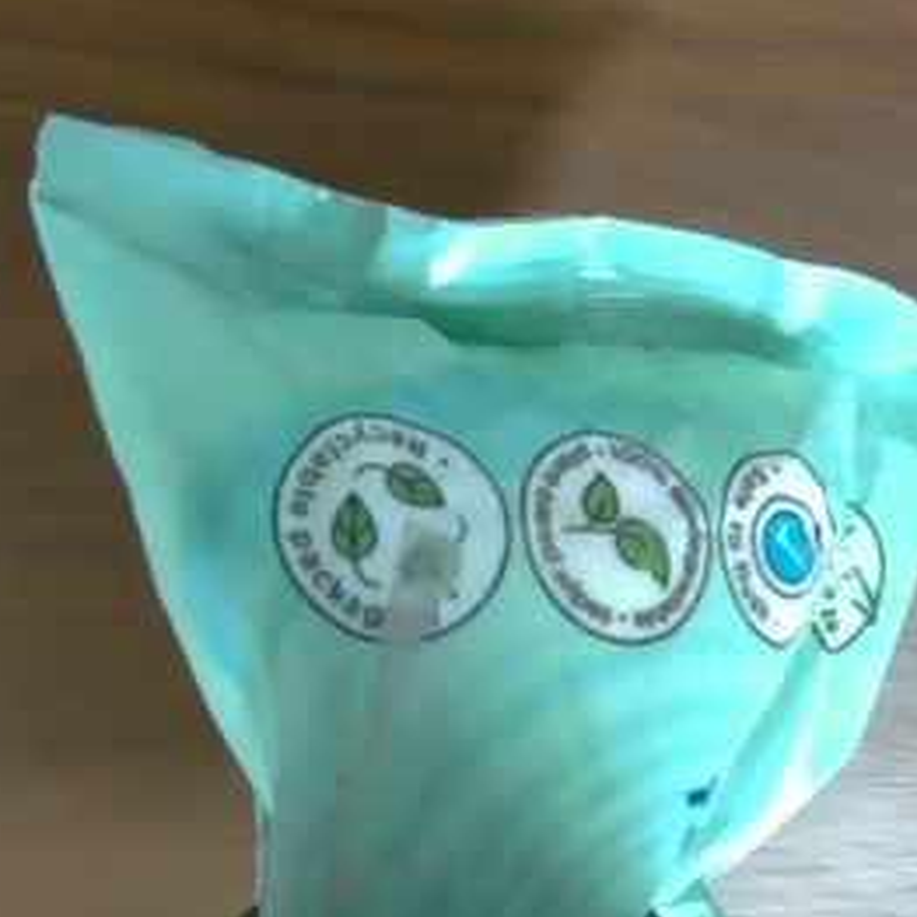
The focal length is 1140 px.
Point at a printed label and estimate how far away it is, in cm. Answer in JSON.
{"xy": [383, 474], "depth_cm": 8.5}
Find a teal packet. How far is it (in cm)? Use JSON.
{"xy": [537, 456], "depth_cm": 8.8}
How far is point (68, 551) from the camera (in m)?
0.134
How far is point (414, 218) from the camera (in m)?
0.125
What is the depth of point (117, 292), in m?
0.114
